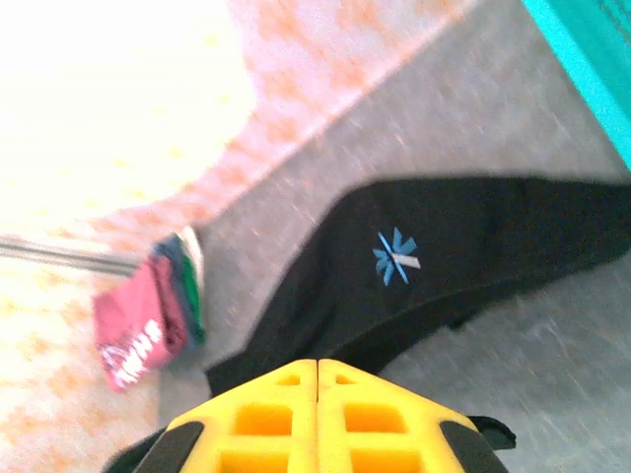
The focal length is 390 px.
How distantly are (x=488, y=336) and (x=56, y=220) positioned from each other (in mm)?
784

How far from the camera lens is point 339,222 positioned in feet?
1.580

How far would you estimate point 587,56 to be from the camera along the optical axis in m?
0.256

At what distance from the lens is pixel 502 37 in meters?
0.415

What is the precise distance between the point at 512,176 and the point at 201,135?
446mm

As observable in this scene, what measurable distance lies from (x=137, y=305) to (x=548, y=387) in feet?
2.100

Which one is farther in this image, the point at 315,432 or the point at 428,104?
the point at 428,104

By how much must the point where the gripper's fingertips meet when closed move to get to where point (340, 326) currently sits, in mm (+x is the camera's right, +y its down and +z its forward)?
(25, 75, 362)

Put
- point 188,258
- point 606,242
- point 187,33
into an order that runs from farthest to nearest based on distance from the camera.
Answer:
1. point 188,258
2. point 187,33
3. point 606,242

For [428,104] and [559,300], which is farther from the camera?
[428,104]

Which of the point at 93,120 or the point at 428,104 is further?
the point at 93,120

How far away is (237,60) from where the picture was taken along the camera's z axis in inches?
19.37

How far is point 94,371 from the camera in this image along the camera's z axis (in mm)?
804

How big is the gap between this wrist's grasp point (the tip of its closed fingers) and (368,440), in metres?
0.035

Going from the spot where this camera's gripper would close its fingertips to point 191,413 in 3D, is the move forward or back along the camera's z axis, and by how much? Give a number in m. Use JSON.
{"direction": "back", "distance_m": 0.026}

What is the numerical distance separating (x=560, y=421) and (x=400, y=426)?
1.038ft

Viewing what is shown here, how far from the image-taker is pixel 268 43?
18.78 inches

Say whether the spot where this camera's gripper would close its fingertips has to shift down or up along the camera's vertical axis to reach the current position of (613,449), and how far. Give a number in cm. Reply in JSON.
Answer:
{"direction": "down", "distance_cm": 12.2}

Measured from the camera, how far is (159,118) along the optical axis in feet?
1.829

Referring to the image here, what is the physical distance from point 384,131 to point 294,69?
0.482 feet

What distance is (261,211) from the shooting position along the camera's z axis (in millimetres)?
670

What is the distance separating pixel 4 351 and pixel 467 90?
895 mm

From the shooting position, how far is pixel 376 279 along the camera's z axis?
42.3 cm

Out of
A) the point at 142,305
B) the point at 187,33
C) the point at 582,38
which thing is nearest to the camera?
the point at 582,38

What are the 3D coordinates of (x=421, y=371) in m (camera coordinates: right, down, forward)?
(0.105, 0.143, 0.396)

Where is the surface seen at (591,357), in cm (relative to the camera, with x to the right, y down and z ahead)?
(21.3, 9.7, 29.9)

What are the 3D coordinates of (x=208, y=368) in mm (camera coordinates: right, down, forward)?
(-184, 223, 635)
